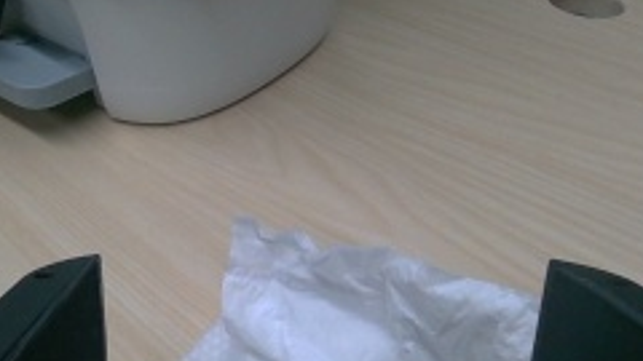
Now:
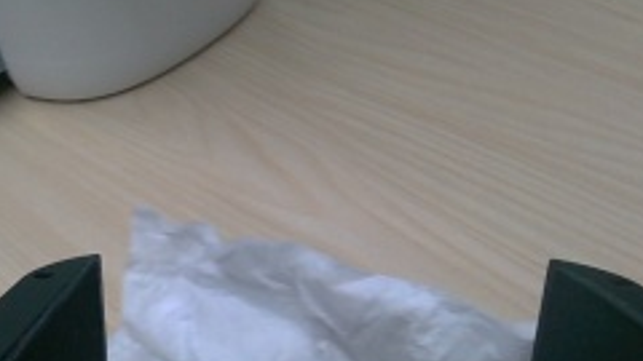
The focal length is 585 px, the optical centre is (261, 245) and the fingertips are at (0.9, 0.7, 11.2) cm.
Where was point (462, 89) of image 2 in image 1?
[524, 120]
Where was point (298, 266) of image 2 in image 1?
[391, 269]
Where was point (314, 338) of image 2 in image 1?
[401, 339]
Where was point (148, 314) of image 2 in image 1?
[245, 312]
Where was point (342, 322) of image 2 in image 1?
[432, 322]
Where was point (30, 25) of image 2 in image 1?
[127, 54]
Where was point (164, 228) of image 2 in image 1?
[262, 235]
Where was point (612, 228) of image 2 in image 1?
out of view
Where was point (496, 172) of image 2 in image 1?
[560, 198]
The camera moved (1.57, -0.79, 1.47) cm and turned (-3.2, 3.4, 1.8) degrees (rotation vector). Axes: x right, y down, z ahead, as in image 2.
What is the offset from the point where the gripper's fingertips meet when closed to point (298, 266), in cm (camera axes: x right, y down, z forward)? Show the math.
Match in image 1: (391, 269)
Lens distortion: small
With the camera's turn undone = (391, 269) rotated by (3.2, -3.4, -1.8) degrees = (355, 233)
Parallax in x = 355 − 298 = 57 px
Pixels from centre = 355 − 261 = 94 px
Depth = (focal length × move right − pixels from centre × move ahead) / parallax = (585 × 1.57 − 94 × 1.47) / 57 = (918.45 − 138.18) / 57 = 780.27 / 57 = 13.7 cm
Right of the camera = (x − centre x) × depth / focal length = (298 − 261) × 13.7 / 585 = 0.9 cm
Down from the camera = (y − centre y) × depth / focal length = (266 − 245) × 13.7 / 585 = 0.5 cm
From the fingertips = (right, down, depth) − fingertips = (0.9, 0.5, 13.7) − (0.9, 0.7, 11.2) = (0.0, -0.2, 2.5) cm
Between the fingers? no
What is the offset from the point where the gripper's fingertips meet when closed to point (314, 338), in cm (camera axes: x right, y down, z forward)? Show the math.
Match in image 1: (401, 339)
Lens distortion: small
With the camera's turn undone = (401, 339) rotated by (3.2, -3.4, -1.8) degrees = (366, 301)
Parallax in x = 366 − 314 = 52 px
Pixels from centre = 366 − 261 = 105 px
Depth = (focal length × move right − pixels from centre × move ahead) / parallax = (585 × 1.57 − 105 × 1.47) / 52 = (918.45 − 154.35) / 52 = 764.1 / 52 = 14.7 cm
Right of the camera = (x − centre x) × depth / focal length = (314 − 261) × 14.7 / 585 = 1.3 cm
Down from the camera = (y − centre y) × depth / focal length = (338 − 245) × 14.7 / 585 = 2.3 cm
From the fingertips = (right, down, depth) − fingertips = (1.3, 2.3, 14.7) − (0.9, 0.7, 11.2) = (0.4, 1.6, 3.5) cm
Between the fingers? no
